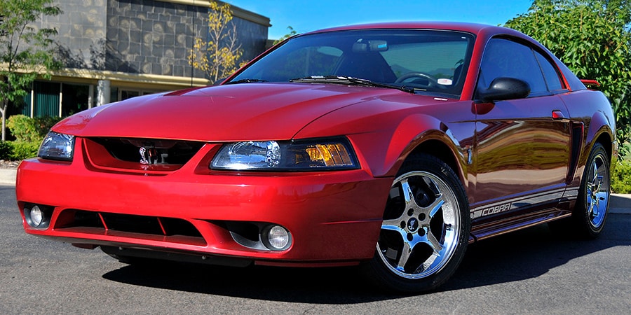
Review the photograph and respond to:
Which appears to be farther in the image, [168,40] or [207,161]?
[168,40]

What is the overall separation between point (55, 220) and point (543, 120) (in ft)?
9.96

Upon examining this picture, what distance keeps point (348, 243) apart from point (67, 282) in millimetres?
1521

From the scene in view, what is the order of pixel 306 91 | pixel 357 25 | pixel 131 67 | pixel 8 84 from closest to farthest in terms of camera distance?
pixel 306 91 → pixel 357 25 → pixel 8 84 → pixel 131 67

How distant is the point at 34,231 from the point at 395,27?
2.60 meters

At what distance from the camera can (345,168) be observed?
352cm

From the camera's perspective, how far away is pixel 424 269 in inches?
159

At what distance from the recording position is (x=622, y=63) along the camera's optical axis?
440 inches

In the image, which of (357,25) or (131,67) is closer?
(357,25)

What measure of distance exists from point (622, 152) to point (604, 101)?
19.6 feet

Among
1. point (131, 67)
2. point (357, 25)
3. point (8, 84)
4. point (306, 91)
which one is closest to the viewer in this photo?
point (306, 91)

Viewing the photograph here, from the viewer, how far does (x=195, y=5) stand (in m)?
27.5

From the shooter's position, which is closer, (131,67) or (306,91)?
(306,91)

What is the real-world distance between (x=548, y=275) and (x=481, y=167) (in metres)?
0.82

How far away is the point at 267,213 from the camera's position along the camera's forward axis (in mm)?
3354

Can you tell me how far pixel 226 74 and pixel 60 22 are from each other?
5.65 metres

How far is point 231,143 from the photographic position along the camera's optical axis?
3.50 m

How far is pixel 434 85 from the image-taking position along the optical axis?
4.59 meters

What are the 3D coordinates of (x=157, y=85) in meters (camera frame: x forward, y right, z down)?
(27.95, -5.51, -2.53)

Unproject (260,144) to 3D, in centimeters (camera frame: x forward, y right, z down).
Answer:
(348, -24, -6)

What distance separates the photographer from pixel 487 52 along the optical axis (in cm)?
497

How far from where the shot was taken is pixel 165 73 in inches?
1094

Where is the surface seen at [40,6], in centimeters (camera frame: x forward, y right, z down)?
(2272, -779, -428)
